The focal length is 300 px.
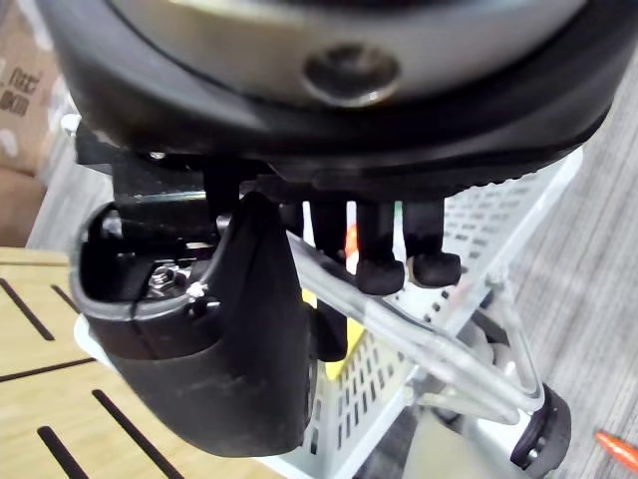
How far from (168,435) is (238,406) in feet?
1.444

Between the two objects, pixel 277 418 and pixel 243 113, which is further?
pixel 277 418

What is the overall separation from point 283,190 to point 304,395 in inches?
2.26

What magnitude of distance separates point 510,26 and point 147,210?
6.9 centimetres

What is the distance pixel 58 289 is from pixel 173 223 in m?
0.663

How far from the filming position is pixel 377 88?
0.154 feet

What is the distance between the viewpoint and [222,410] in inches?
2.47

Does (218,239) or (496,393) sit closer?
(218,239)

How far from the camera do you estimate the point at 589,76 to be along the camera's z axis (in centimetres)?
4.9

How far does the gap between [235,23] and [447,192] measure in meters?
0.061

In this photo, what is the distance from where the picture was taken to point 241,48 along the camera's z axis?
0.042 metres

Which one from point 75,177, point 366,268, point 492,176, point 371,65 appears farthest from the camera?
point 75,177

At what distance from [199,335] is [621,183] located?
0.834 meters

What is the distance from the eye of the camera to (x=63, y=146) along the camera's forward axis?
94.1cm

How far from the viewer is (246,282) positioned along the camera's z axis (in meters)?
0.060

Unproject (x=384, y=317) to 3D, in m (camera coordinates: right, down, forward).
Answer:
(0.023, 0.028, 0.115)

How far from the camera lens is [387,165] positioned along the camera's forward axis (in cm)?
5.7

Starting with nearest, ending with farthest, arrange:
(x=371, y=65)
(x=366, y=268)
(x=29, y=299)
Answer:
(x=371, y=65), (x=366, y=268), (x=29, y=299)

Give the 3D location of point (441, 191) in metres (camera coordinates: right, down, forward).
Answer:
(0.030, -0.013, 0.077)

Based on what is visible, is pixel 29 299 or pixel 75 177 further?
pixel 75 177

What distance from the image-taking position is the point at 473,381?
133 mm

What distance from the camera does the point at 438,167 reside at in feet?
0.200

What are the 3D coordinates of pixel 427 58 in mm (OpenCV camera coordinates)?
(15, -27, 44)
